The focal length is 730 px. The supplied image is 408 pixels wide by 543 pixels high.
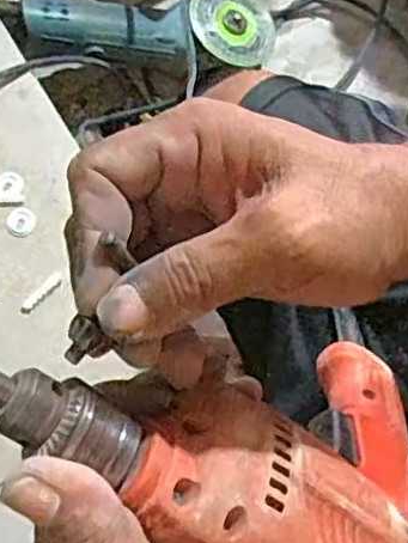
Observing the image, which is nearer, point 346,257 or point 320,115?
point 346,257

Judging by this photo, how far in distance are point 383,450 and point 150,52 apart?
0.513 m

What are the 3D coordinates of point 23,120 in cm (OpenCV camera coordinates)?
(-17.3, -14.5, 68.1)

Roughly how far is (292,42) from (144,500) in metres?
0.687

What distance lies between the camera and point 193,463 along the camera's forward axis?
10.33 inches

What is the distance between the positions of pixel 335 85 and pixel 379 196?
621 millimetres

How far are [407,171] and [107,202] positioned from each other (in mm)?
107

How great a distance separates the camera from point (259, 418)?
0.289 m

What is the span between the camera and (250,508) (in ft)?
0.874

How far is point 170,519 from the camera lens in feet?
0.834

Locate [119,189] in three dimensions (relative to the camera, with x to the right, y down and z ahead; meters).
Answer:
(-0.029, -0.028, 0.248)

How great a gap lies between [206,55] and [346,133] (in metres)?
0.318

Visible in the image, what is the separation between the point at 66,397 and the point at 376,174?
0.430 ft

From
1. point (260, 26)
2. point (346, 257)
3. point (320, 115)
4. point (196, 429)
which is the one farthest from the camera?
point (260, 26)

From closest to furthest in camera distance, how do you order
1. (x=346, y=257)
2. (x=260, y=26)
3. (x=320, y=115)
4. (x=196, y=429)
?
(x=346, y=257) → (x=196, y=429) → (x=320, y=115) → (x=260, y=26)

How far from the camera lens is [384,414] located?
40.3cm

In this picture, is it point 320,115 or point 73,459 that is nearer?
point 73,459

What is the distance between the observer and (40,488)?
0.235 m

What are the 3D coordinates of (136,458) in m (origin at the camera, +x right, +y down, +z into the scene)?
(-0.023, 0.064, 0.259)

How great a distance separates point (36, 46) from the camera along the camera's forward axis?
2.349ft

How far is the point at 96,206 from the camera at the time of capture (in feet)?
0.806

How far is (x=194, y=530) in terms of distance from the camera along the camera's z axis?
256 millimetres

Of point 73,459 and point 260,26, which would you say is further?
point 260,26
